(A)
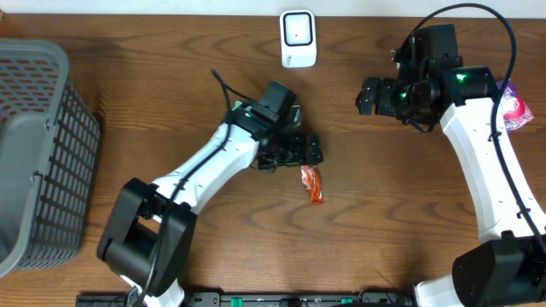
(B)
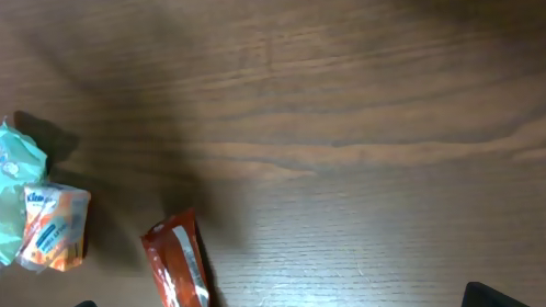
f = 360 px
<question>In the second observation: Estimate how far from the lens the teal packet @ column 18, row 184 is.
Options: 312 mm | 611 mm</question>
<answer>312 mm</answer>
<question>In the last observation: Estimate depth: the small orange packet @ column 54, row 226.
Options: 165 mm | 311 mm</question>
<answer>311 mm</answer>
